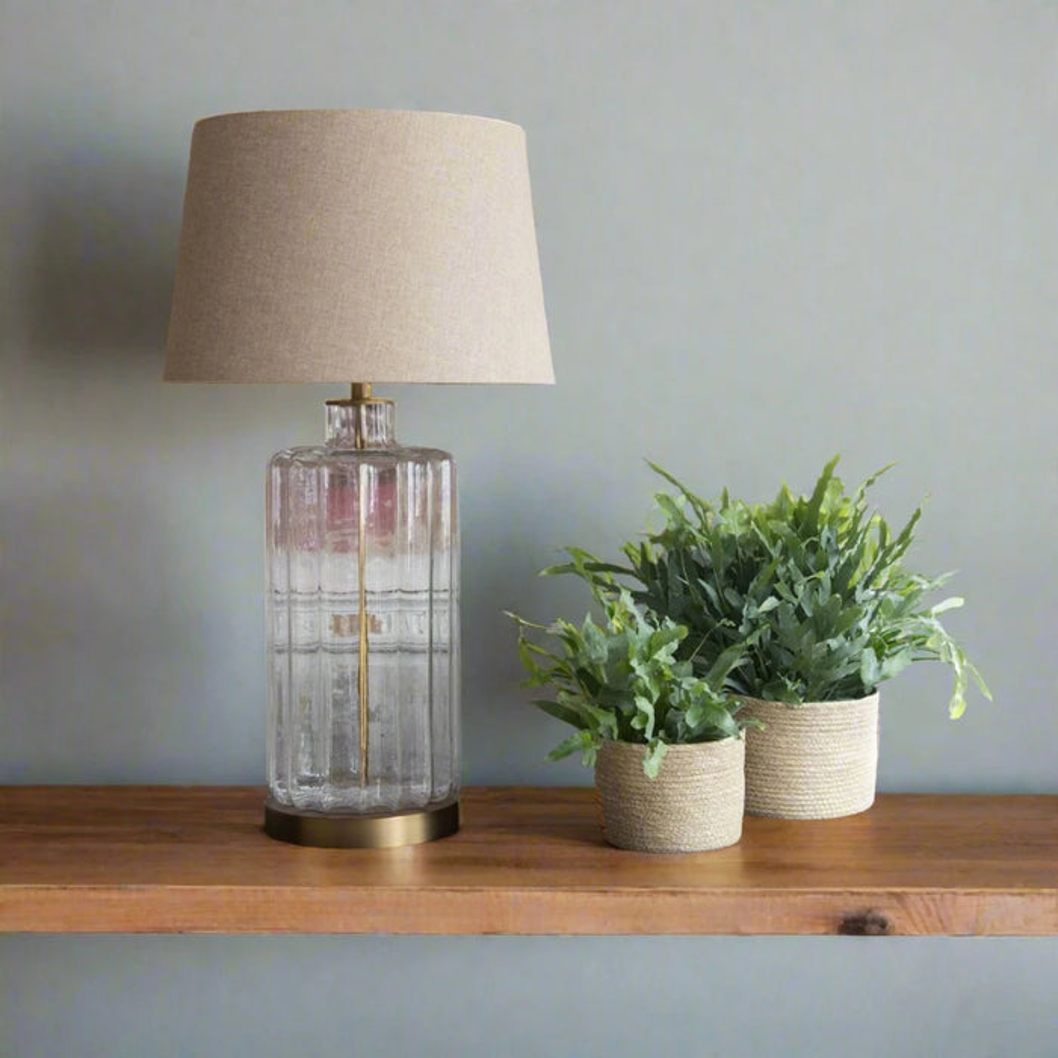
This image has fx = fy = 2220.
the clear glass cylinder seen at x=363, y=620 to the table lamp seen at x=358, y=504 straight line (feet)	0.3
the clear glass cylinder - width (feet)	0.5
object width the jute planter pot seen at x=673, y=797 (feet)	0.4
width across the table lamp (feet)	1.0
distance between the brass lamp base plate seen at x=360, y=827 and the jute planter pot seen at x=673, y=797 (feet)	0.9
the clear glass cylinder long side (feet)	1.1
the brass lamp base plate real-world length (feet)	0.5
